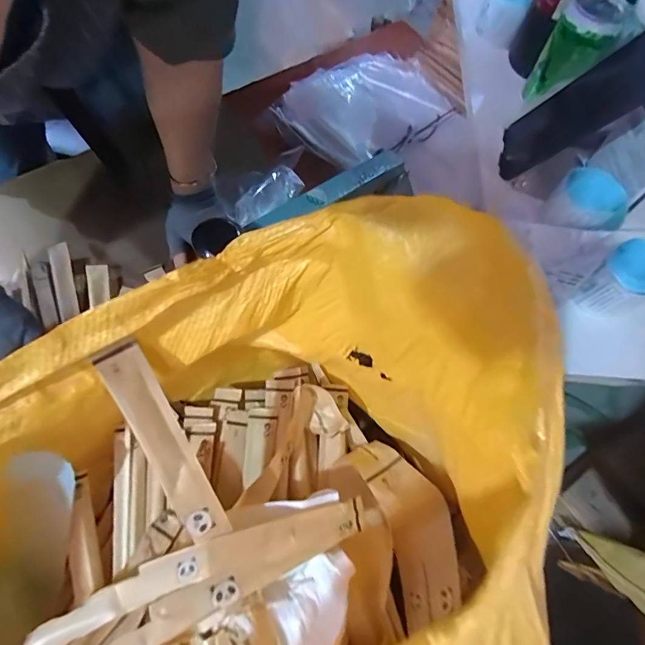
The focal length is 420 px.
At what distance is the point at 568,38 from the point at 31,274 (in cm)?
65.8

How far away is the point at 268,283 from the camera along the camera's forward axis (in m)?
0.243

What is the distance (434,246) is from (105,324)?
160 millimetres

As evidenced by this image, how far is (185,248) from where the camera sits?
551 millimetres

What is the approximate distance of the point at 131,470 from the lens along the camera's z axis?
332mm

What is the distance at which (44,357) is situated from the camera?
204 millimetres

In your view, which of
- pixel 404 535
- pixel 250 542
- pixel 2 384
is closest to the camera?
pixel 2 384

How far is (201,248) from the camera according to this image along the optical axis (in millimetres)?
355

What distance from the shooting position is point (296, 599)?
0.287 meters

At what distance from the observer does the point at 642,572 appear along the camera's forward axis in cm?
47.2

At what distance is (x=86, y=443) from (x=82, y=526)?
0.061 metres

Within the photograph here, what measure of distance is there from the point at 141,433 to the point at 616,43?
585 millimetres

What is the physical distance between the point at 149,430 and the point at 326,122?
0.568 metres

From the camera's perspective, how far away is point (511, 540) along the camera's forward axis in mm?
144

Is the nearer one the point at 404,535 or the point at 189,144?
the point at 404,535

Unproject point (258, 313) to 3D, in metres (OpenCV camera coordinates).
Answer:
(-0.038, -0.006, 0.249)

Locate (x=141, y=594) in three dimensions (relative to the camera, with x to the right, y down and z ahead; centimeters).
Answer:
(-11.4, 17.0, 26.4)

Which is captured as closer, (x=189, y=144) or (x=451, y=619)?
(x=451, y=619)

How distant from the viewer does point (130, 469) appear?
1.090 feet

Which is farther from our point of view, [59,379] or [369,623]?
[369,623]

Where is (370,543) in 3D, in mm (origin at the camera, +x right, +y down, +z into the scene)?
(38, 175, 332)

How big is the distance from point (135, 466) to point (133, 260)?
0.324 metres

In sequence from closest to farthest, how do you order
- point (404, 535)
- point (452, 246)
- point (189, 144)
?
1. point (452, 246)
2. point (404, 535)
3. point (189, 144)
